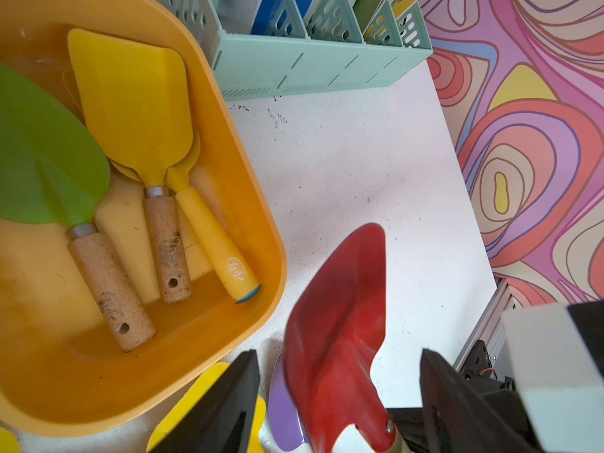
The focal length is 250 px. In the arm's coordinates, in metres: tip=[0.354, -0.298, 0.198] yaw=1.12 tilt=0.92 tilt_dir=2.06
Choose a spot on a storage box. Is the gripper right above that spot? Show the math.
Storage box: pixel (248, 325)
Where the gripper would land: (233, 325)
Offset right in the image ≈ 0.009 m
Offset up in the image ≈ 0.001 m
Image right, in the arm's axes = (cos(yaw), sin(yaw)) = (cos(1.12), sin(1.12)) = (0.436, 0.900)
Image up, in the arm's axes = (-sin(yaw), cos(yaw)) = (-0.900, 0.436)
Move = offset right · image right + offset up · image up = 0.009 · (0.436, 0.900) + 0.001 · (-0.900, 0.436) = (0.003, 0.009) m
Target = tip + move = (0.354, -0.298) + (0.003, 0.009) = (0.357, -0.289) m
Length of the move = √(0.003² + 0.009²) = 0.009 m
Lined up (within 0.02 m)? 0.009 < 0.02, so yes
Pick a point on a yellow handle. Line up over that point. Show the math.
Yellow handle: pixel (210, 234)
Where the gripper would land: (233, 325)
Offset right in the image ≈ -0.020 m
Offset up in the image ≈ 0.067 m
Image right, in the arm's axes = (cos(yaw), sin(yaw)) = (cos(1.12), sin(1.12)) = (0.436, 0.900)
Image up, in the arm's axes = (-sin(yaw), cos(yaw)) = (-0.900, 0.436)
Move = offset right · image right + offset up · image up = -0.020 · (0.436, 0.900) + 0.067 · (-0.900, 0.436) = (-0.069, 0.011) m
Target = tip + move = (0.354, -0.298) + (-0.069, 0.011) = (0.285, -0.287) m
Length of the move = √((-0.069)² + 0.011²) = 0.070 m
Lined up before the move (within 0.02 m)? 0.070 ≥ 0.02, so no
